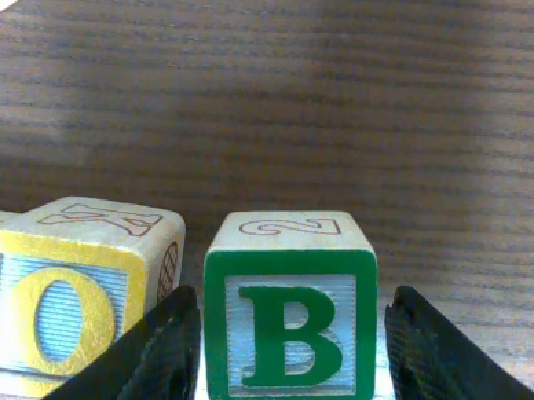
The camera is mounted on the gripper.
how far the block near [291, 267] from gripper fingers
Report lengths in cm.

Something like 2.3 centimeters.

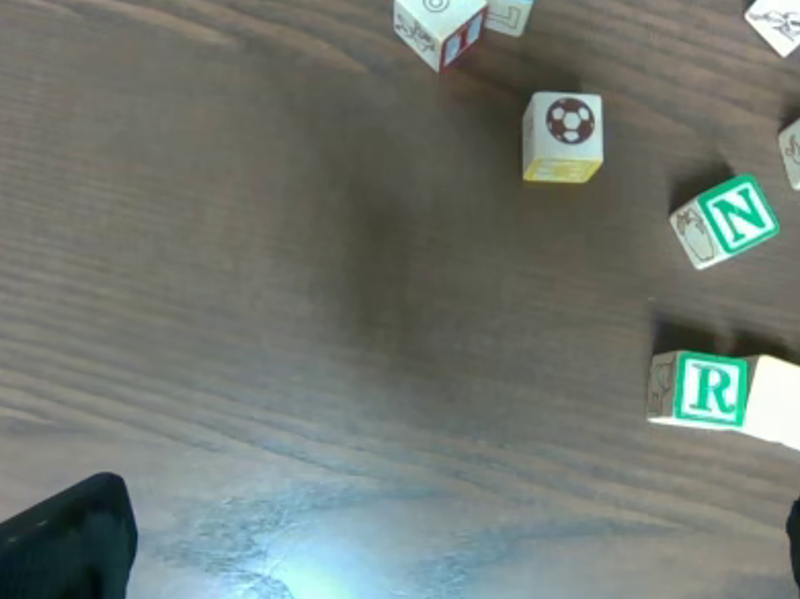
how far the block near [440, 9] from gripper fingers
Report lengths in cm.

Something like 24.5 centimeters.

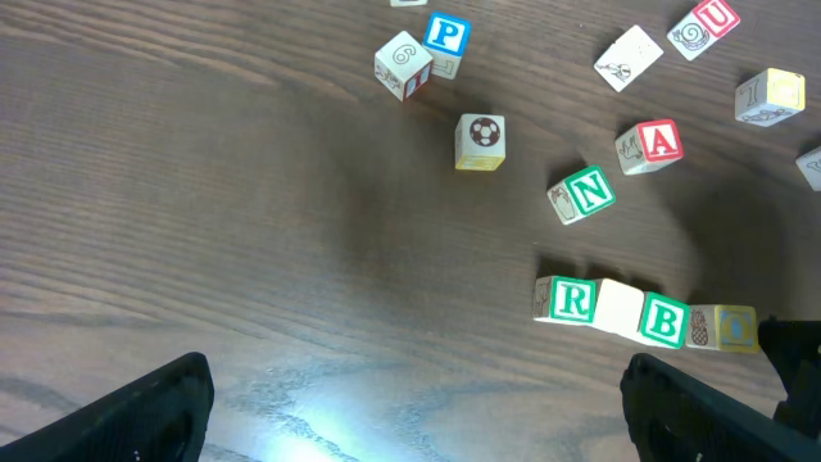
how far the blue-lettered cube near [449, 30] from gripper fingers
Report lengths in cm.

Something like 26.9 centimeters.

